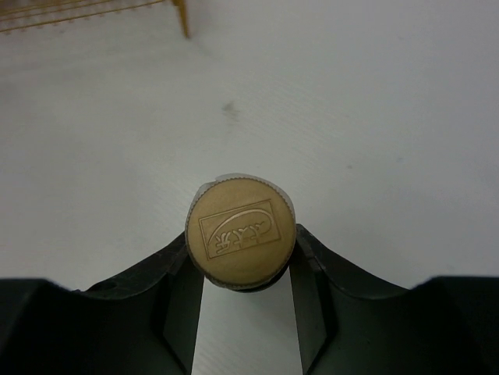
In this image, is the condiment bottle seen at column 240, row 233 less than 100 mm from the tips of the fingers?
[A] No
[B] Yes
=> [B] Yes
